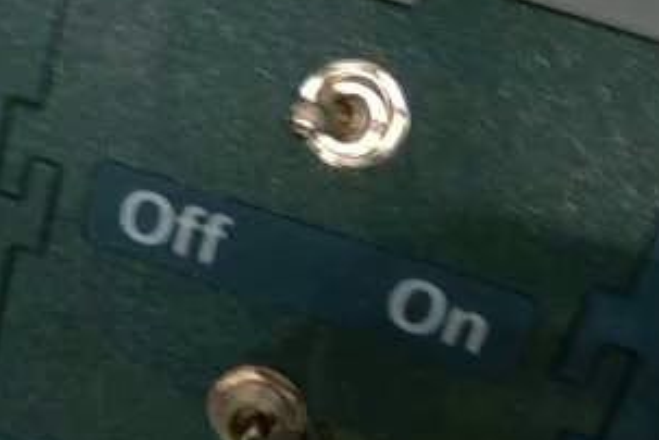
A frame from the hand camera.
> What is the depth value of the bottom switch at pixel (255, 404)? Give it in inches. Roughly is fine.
about 6 in
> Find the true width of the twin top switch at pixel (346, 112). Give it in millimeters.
about 17 mm
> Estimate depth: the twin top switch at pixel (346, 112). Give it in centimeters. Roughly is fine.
about 15 cm
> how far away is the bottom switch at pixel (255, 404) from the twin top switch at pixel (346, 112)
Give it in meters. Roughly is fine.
about 0.05 m
